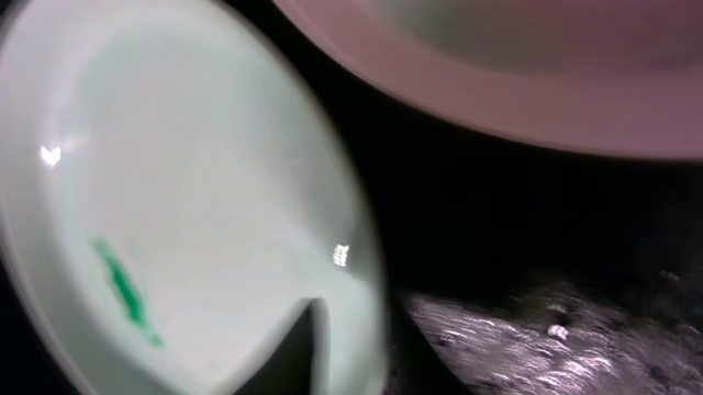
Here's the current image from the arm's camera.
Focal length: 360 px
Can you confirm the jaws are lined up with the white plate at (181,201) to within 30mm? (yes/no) No.
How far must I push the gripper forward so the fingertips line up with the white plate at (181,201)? I'd say 50mm.
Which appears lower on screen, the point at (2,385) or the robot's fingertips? In the photo, the point at (2,385) appears lower than the robot's fingertips.
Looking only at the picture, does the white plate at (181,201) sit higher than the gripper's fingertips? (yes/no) Yes.
